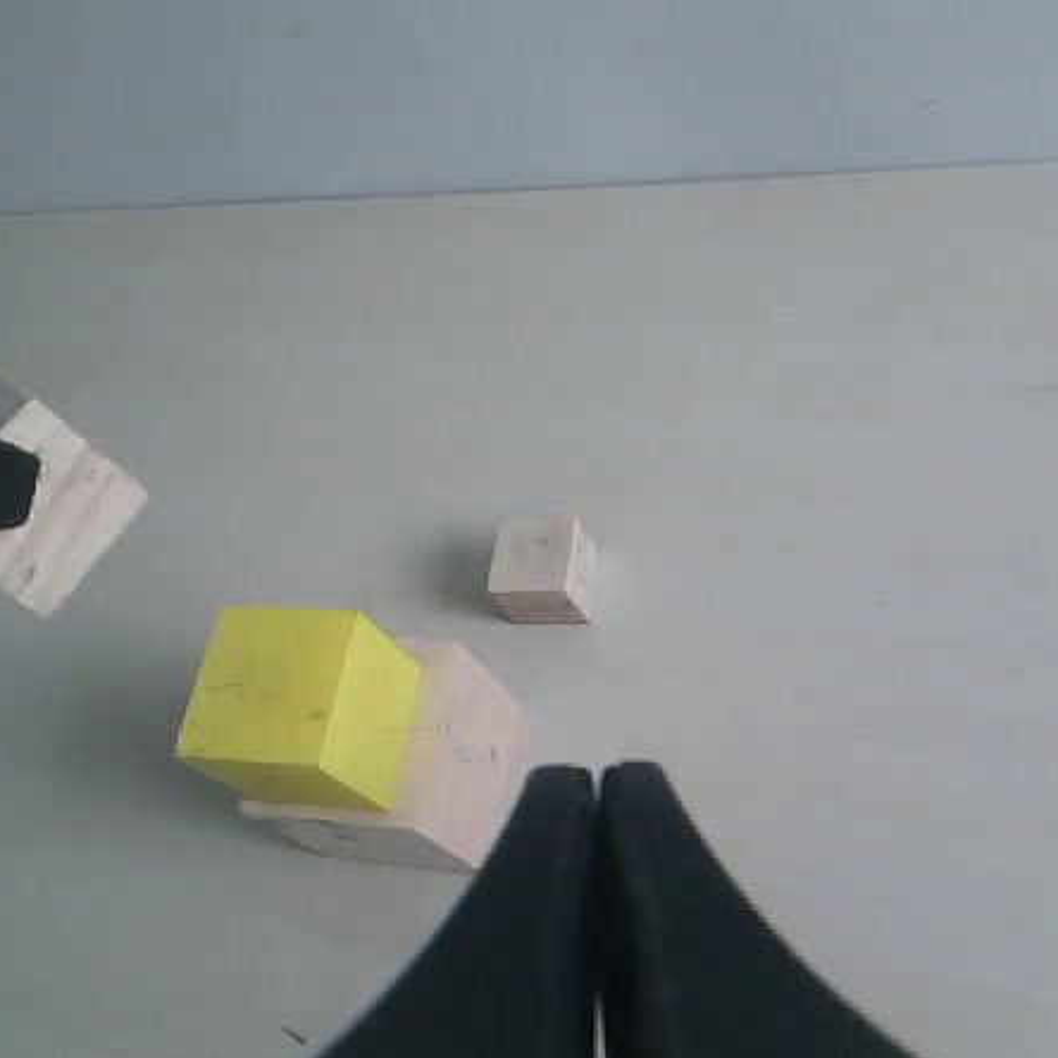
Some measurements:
To fit around the small wood cube at 546,554, the fingers should spread 5.1 cm.
The width of the yellow cube at 303,708 is 8.0 cm.
